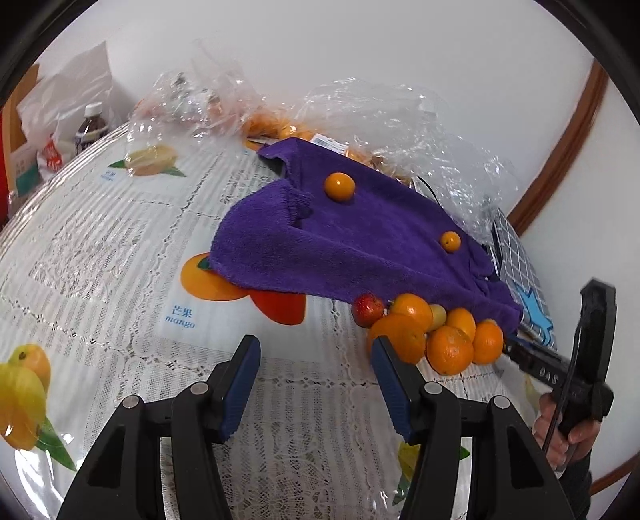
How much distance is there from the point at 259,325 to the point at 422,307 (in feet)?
0.38

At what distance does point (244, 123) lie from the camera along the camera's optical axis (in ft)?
0.93

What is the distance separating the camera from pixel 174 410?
61 millimetres

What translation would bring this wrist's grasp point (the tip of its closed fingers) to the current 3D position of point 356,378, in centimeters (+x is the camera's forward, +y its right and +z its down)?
(1.1, 2.5, 2.7)

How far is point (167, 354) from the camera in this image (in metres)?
0.10

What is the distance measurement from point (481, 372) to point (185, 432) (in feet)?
0.84

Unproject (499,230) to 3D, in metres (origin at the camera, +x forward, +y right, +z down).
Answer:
(0.397, 0.377, -0.098)

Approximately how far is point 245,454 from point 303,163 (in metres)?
0.30

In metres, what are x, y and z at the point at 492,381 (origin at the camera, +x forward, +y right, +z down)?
(0.194, 0.186, 0.109)

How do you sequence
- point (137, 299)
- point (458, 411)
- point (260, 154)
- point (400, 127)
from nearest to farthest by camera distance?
1. point (458, 411)
2. point (137, 299)
3. point (260, 154)
4. point (400, 127)

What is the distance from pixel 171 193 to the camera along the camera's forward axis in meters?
0.18

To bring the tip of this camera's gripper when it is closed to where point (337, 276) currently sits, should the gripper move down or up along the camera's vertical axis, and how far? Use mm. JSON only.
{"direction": "up", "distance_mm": 36}

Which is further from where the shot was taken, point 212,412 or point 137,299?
point 137,299

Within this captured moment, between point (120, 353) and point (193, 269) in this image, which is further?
point (193, 269)

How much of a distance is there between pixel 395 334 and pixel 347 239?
4.44 inches

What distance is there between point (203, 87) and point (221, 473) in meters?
0.37

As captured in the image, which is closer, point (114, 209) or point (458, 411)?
point (458, 411)

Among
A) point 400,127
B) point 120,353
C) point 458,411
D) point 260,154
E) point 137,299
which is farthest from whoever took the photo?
point 400,127

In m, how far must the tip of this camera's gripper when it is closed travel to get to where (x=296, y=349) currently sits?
0.01

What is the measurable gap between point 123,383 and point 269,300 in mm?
101

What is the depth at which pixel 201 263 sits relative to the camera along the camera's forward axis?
0.479 ft

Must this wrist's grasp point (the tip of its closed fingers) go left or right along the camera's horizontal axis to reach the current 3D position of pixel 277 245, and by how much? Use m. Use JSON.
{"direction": "left", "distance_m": 0.023}

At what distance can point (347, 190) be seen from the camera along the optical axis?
0.847ft

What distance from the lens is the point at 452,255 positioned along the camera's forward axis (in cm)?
32.4

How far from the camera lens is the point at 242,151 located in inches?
10.88

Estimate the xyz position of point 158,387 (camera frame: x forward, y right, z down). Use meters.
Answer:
(0.091, -0.075, 0.052)

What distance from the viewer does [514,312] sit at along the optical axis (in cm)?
24.1
